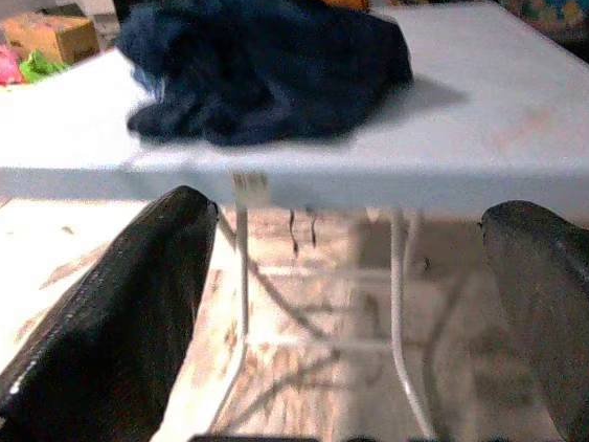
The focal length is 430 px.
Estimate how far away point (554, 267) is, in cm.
7.5
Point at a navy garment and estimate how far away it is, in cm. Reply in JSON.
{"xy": [250, 68], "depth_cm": 38.9}
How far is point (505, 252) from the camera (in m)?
0.092
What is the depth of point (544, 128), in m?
0.385
